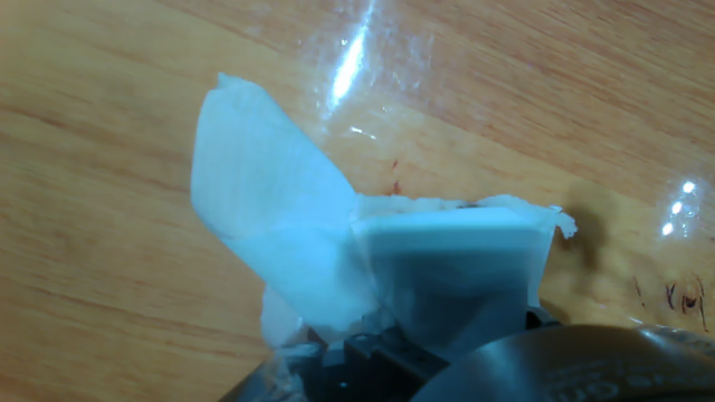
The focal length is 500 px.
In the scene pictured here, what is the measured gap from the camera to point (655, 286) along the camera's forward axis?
28.8 cm

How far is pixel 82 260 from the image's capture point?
0.287 meters

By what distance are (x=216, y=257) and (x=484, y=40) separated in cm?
19.1

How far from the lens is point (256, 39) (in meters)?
0.276

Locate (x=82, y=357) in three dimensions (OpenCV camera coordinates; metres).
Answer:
(-0.162, 0.088, 0.292)

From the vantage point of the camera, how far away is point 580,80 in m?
0.278

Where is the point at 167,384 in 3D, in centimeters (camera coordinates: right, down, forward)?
(-11.4, 10.4, 29.3)

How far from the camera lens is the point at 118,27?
0.275m

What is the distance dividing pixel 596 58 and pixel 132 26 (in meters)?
0.252

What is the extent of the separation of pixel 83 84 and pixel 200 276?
12.3 centimetres

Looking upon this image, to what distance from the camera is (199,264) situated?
11.31 inches

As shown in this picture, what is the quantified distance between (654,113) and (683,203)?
0.053 metres

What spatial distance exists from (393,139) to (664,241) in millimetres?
163

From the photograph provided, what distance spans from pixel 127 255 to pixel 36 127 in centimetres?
8.6

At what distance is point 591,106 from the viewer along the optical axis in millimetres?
280

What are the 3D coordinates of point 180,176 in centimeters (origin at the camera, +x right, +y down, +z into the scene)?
(-10.3, -1.5, 28.3)

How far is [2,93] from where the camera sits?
278 millimetres

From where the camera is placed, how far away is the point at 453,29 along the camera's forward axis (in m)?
0.275
